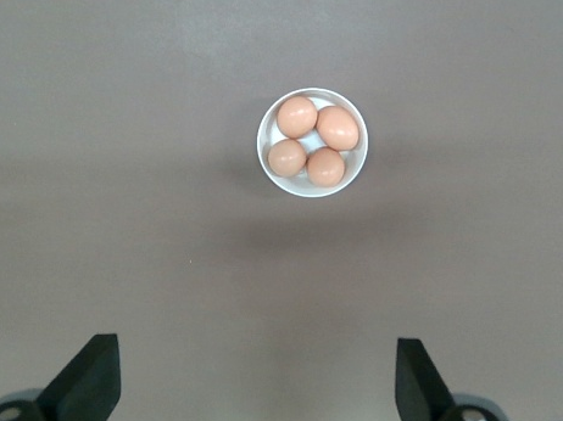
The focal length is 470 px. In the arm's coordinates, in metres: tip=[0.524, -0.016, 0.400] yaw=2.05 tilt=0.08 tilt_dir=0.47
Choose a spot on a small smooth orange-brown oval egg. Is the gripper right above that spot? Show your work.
Small smooth orange-brown oval egg: pixel (296, 116)
Where the gripper would land: (279, 167)
Error right in the picture ≈ 0.018 m
Error up in the picture ≈ 0.055 m
Picture right, in the arm's axes = (cos(yaw), sin(yaw)) = (cos(2.05), sin(2.05)) = (-0.461, 0.887)
Picture up, in the arm's axes = (-sin(yaw), cos(yaw)) = (-0.887, -0.461)
Move = error right × picture right + error up × picture up = 0.018 × (-0.461, 0.887) + 0.055 × (-0.887, -0.461) = (-0.057, -0.009) m
New position = tip + move = (0.524, -0.016) + (-0.057, -0.009) = (0.467, -0.025) m
Distance to move = √((-0.057)² + (-0.009)²) = 0.058 m
Lined up (within 0.02 m)? 0.058 ≥ 0.02, so no
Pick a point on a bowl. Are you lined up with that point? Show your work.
Bowl: pixel (299, 185)
Where the gripper would land: (279, 167)
Error right in the picture ≈ 0.021 m
Error up in the picture ≈ -0.023 m
Picture right, in the arm's axes = (cos(yaw), sin(yaw)) = (cos(2.05), sin(2.05)) = (-0.461, 0.887)
Picture up, in the arm's axes = (-sin(yaw), cos(yaw)) = (-0.887, -0.461)
Move = error right × picture right + error up × picture up = 0.021 × (-0.461, 0.887) + (-0.023) × (-0.887, -0.461) = (0.011, 0.029) m
New position = tip + move = (0.524, -0.016) + (0.011, 0.029) = (0.535, 0.013) m
Distance to move = √(0.011² + 0.029²) = 0.031 m
Lined up (within 0.02 m)? 0.031 ≥ 0.02, so no
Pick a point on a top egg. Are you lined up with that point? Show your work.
Top egg: pixel (336, 128)
Where the gripper would land: (279, 167)
Error right in the picture ≈ 0.061 m
Error up in the picture ≈ 0.040 m
Picture right, in the arm's axes = (cos(yaw), sin(yaw)) = (cos(2.05), sin(2.05)) = (-0.461, 0.887)
Picture up, in the arm's axes = (-sin(yaw), cos(yaw)) = (-0.887, -0.461)
Move = error right × picture right + error up × picture up = 0.061 × (-0.461, 0.887) + 0.040 × (-0.887, -0.461) = (-0.064, 0.036) m
New position = tip + move = (0.524, -0.016) + (-0.064, 0.036) = (0.460, 0.020) m
Distance to move = √((-0.064)² + 0.036²) = 0.073 m
Lined up (within 0.02 m)? 0.073 ≥ 0.02, so no
